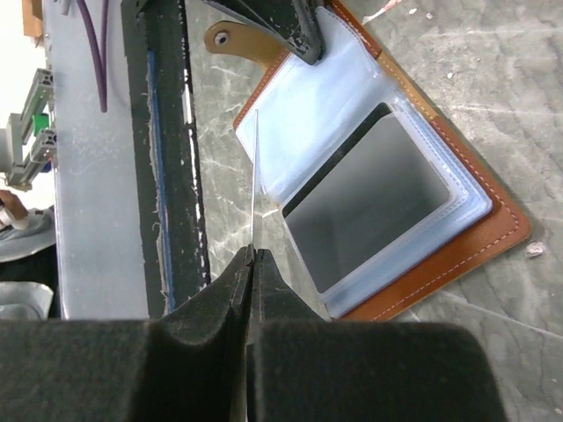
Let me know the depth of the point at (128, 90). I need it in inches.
16.2 inches.
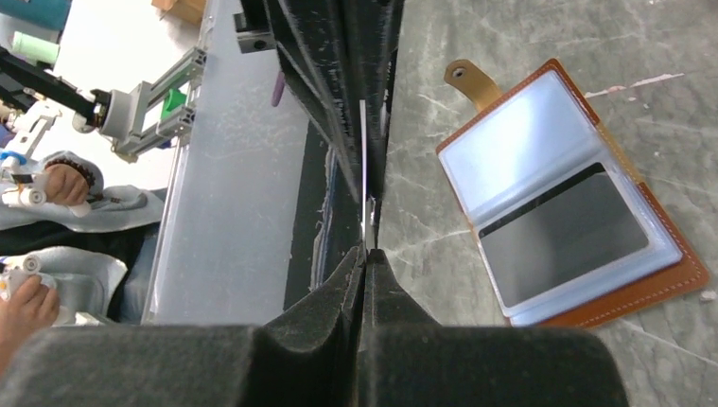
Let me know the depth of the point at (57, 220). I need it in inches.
38.3 inches.
